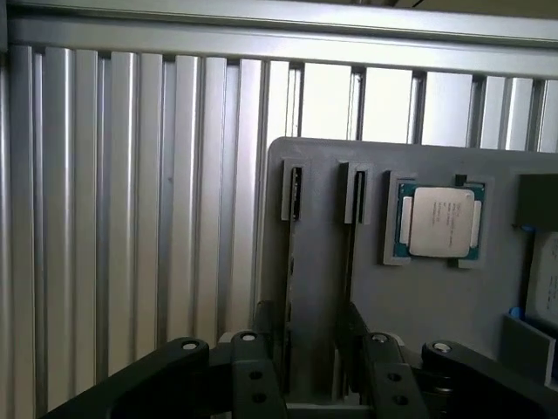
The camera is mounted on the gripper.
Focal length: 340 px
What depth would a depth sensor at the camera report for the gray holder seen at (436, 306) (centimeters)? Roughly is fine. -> 22
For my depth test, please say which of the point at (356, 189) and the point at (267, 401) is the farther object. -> point at (356, 189)
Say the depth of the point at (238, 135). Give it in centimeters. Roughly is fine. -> 22
